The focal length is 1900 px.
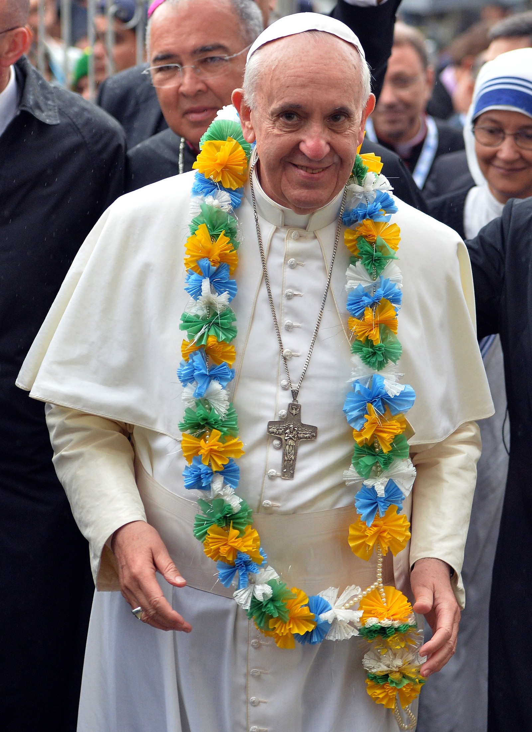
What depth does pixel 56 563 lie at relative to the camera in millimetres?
6820

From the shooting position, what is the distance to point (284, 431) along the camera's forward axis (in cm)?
511

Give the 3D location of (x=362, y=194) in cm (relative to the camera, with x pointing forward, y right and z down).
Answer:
(541, 28, -49)

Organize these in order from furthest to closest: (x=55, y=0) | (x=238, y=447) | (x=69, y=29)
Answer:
(x=55, y=0)
(x=69, y=29)
(x=238, y=447)

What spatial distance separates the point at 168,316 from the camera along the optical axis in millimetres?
5332

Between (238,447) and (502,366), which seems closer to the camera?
(238,447)

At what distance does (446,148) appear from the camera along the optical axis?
12555 mm

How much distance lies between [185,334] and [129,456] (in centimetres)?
47

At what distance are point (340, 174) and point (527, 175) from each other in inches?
114

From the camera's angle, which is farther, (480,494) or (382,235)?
(480,494)

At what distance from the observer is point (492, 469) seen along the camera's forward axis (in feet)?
24.3

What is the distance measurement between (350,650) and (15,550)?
171 cm

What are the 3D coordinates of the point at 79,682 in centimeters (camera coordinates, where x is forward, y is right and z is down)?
(700, -69, 117)

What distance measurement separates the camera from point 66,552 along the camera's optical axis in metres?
6.86

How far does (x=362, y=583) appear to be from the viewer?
541 centimetres

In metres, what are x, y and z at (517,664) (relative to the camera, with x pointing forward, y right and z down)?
(6.10, 0.81, 0.96)

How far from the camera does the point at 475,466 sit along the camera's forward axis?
5859mm

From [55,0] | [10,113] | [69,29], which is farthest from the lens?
[55,0]

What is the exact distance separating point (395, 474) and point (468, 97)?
9986 mm

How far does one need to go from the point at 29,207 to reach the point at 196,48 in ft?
3.08

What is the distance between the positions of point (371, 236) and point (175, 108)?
6.81ft

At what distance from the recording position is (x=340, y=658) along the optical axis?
537 centimetres

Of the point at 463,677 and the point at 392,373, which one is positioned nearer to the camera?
the point at 392,373
